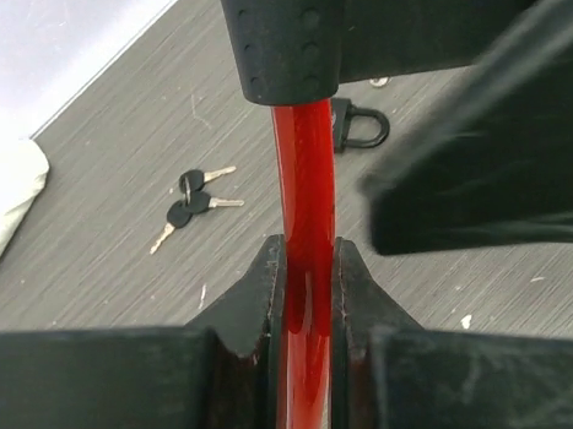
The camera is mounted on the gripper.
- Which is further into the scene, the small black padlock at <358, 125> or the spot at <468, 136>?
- The small black padlock at <358, 125>
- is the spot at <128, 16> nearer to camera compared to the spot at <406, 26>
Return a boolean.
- False
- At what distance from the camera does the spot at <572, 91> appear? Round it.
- 2 inches
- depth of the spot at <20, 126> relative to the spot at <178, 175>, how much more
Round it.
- 4 inches
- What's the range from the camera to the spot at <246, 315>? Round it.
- 3 inches
